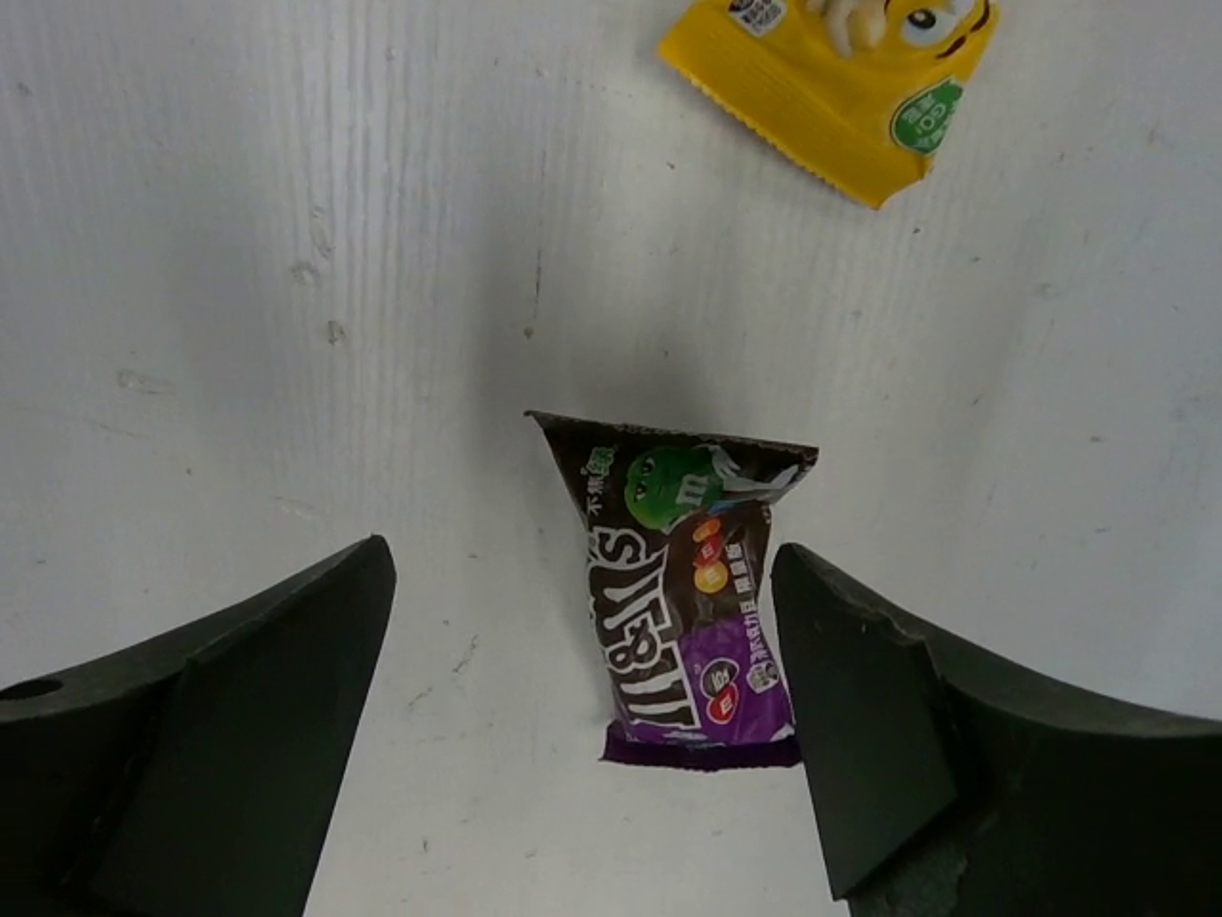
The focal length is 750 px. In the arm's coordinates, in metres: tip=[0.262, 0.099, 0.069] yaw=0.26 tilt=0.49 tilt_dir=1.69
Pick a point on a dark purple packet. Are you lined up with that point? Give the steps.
Dark purple packet: at (673, 505)
Going straight down, the gripper lands at: (576, 501)
Error right in the image: about 0.021 m
Error up in the image: about 0.003 m
Image right, in the arm's axes = (cos(yaw), sin(yaw)) = (cos(0.26), sin(0.26)) = (0.966, 0.257)
Image up, in the arm's axes = (-sin(yaw), cos(yaw)) = (-0.257, 0.966)
Move = error right * image right + error up * image up = 0.021 * (0.966, 0.257) + 0.003 * (-0.257, 0.966) = (0.020, 0.008) m
Target = tip + move = (0.262, 0.099) + (0.020, 0.008) = (0.282, 0.107) m
Distance to move = sqrt(0.020^2 + 0.008^2) = 0.022 m
Lined up (within 0.02 m)? 0.022 >= 0.02, so no
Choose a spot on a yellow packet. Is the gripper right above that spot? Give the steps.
Yellow packet: at (850, 85)
Going straight down, the gripper lands at: (576, 501)
Error right in the image: about 0.055 m
Error up in the image: about 0.087 m
Image right, in the arm's axes = (cos(yaw), sin(yaw)) = (cos(0.26), sin(0.26)) = (0.966, 0.257)
Image up, in the arm's axes = (-sin(yaw), cos(yaw)) = (-0.257, 0.966)
Move = error right * image right + error up * image up = 0.055 * (0.966, 0.257) + 0.087 * (-0.257, 0.966) = (0.031, 0.098) m
Target = tip + move = (0.262, 0.099) + (0.031, 0.098) = (0.293, 0.197) m
Distance to move = sqrt(0.031^2 + 0.098^2) = 0.103 m
Lined up (within 0.02 m)? 0.103 >= 0.02, so no
